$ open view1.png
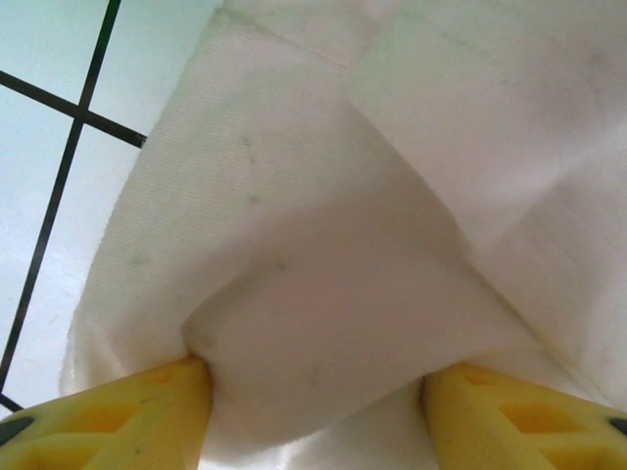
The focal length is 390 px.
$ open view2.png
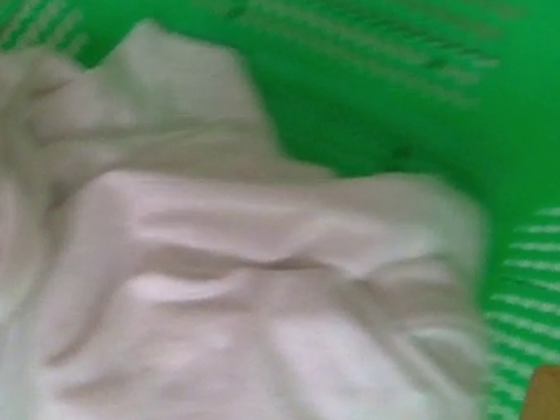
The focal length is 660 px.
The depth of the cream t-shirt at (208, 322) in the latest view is 8.3 inches.
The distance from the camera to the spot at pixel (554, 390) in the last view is 3.8 inches.
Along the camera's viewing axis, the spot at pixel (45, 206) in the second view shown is 8.8 inches out.
